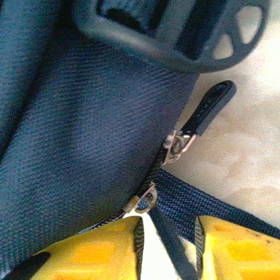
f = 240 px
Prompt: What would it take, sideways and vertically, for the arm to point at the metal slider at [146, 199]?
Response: 0.9 centimetres left, 0.9 centimetres up.

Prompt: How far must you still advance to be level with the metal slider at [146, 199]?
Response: 0.6 centimetres.

